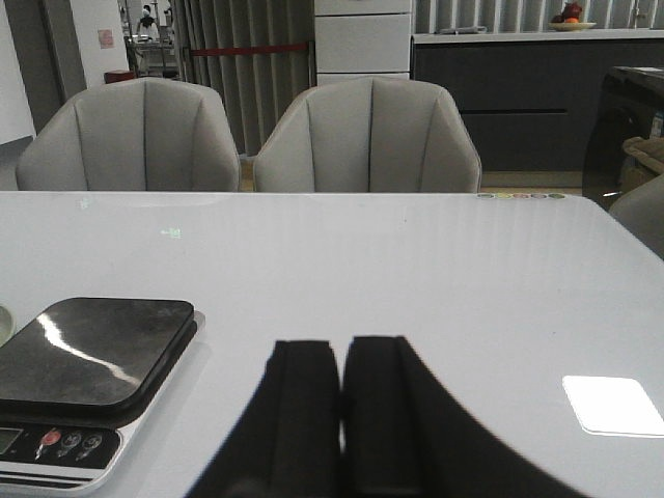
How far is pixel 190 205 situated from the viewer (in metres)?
0.845

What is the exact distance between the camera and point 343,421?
8.9 centimetres

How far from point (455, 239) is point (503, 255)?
72 mm

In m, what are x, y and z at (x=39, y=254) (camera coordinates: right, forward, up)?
(-0.379, 0.676, -0.023)

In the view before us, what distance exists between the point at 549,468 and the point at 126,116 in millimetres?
1135

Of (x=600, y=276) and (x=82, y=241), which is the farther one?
(x=82, y=241)

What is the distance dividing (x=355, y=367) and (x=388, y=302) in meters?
0.429

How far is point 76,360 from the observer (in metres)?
0.389

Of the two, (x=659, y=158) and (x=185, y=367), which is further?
(x=659, y=158)

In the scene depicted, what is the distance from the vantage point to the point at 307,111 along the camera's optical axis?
113.6 cm

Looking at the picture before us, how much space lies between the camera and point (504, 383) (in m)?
0.408

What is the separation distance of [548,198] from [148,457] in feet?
2.289

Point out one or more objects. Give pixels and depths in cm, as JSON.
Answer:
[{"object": "scale", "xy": [87, 364], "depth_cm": 38.4}]

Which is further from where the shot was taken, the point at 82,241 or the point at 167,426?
the point at 82,241

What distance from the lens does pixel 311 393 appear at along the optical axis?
0.092 metres

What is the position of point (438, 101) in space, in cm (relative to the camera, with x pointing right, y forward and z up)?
(22.9, 107.6, 28.5)

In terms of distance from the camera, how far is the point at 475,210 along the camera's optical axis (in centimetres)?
77.8

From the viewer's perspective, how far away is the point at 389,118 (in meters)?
1.125
